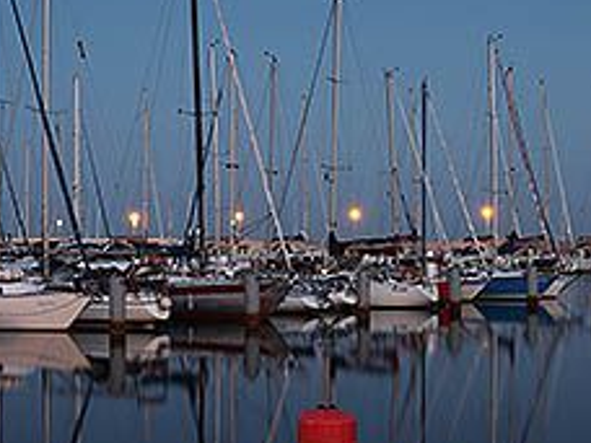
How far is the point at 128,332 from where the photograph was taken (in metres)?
40.6

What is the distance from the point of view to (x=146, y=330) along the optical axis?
40453mm

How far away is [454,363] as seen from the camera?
3209cm

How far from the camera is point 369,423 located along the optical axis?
868 inches

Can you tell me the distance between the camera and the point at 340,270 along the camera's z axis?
55.9 m

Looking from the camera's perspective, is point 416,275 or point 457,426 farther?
point 416,275

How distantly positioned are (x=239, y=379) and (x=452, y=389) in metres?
4.53

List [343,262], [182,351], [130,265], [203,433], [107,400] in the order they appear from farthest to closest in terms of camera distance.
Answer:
[343,262]
[130,265]
[182,351]
[107,400]
[203,433]

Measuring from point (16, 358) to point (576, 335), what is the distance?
1802cm

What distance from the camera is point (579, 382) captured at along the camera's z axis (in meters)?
28.7

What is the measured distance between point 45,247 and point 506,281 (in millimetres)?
19367

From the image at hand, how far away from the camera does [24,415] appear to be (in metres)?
23.0

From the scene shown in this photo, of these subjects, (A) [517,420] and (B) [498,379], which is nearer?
(A) [517,420]

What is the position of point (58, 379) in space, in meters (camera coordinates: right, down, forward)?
(-4.88, 3.26, 28.55)

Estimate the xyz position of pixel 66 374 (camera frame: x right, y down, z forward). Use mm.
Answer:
(-4888, 3267, 29584)

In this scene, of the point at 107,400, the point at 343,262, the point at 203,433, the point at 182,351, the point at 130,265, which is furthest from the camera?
the point at 343,262

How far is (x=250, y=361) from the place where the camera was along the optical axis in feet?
106

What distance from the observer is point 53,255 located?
4969cm

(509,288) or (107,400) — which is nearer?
(107,400)

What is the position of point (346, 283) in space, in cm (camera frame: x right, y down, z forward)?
(180, 221, 4911)

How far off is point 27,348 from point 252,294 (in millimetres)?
8470

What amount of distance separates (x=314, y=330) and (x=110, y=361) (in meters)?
11.1

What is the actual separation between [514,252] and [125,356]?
46338 mm
